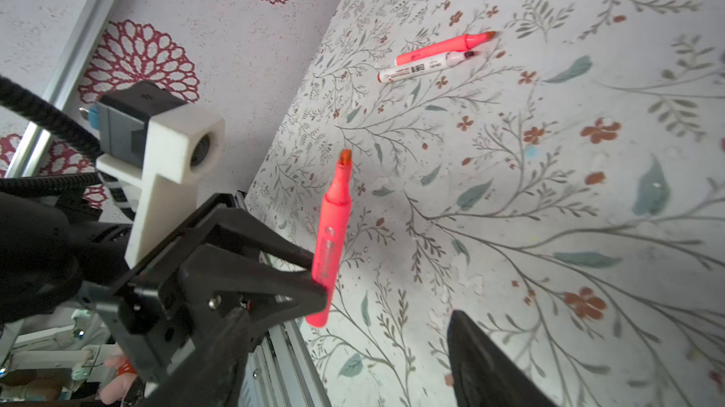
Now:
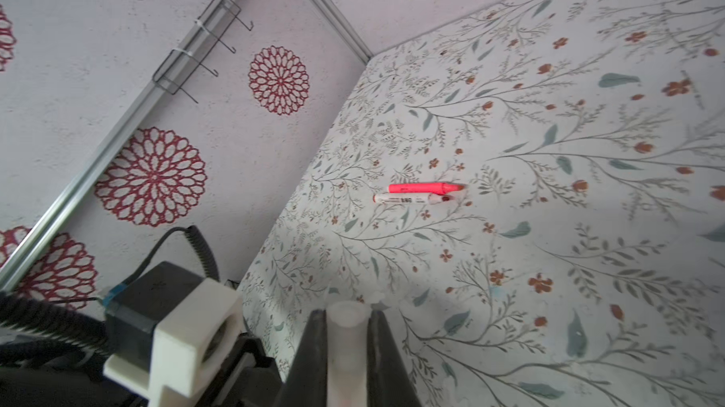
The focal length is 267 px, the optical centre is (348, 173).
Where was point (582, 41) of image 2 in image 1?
out of view
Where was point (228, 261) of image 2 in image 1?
[236, 173]
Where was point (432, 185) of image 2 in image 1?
[451, 42]
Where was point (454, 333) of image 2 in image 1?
[470, 208]
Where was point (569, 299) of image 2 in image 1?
[647, 143]
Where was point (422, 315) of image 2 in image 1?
[430, 194]
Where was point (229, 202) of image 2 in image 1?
[228, 110]
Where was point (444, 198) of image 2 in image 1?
[467, 54]
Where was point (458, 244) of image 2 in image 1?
[482, 107]
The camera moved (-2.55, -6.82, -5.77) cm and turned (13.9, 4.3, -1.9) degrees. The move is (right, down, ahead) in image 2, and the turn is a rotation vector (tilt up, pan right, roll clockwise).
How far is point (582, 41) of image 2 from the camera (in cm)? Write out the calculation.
Match in image 1: out of view, so can't triangulate
Depth by eye ≈ 32.3 cm
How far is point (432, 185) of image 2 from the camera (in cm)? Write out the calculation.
Match in image 1: (451, 42)
Lens distortion: small, but non-square pixels can throw off triangulation
Depth by eye ≈ 35.9 cm
